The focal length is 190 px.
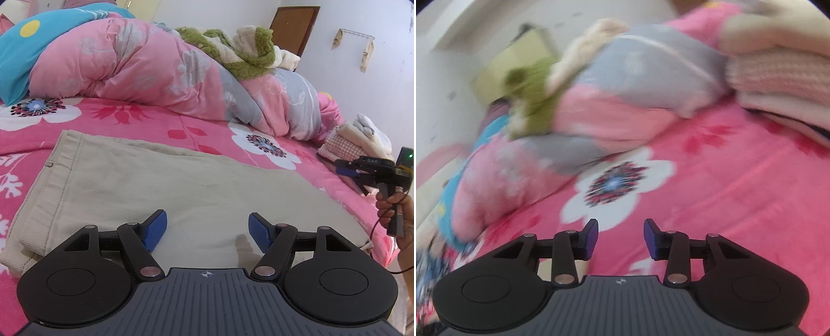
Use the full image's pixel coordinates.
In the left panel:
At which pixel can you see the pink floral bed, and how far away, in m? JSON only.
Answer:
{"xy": [196, 128], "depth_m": 0.474}

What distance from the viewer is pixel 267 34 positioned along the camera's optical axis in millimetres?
421

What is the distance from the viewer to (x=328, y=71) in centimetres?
151.9

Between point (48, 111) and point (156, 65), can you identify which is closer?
point (48, 111)

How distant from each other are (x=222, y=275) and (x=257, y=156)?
0.423 m

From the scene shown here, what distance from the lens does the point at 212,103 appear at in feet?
1.699

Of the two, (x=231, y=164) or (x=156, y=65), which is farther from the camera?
(x=156, y=65)

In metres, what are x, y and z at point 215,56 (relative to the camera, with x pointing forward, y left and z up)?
(0.484, -0.024, 0.326)

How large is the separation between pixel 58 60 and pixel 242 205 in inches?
17.84

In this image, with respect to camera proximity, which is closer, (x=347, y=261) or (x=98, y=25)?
(x=347, y=261)

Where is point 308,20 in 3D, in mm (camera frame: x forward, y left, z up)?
(1610, -1250, 1861)

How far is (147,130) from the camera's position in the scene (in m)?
0.374

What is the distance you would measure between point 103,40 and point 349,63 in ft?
6.619

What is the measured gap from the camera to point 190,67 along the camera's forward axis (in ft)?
1.510

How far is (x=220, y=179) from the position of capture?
256 mm

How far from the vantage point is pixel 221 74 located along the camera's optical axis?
49.3 centimetres

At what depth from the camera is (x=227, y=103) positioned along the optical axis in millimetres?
527

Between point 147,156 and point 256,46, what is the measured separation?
458mm
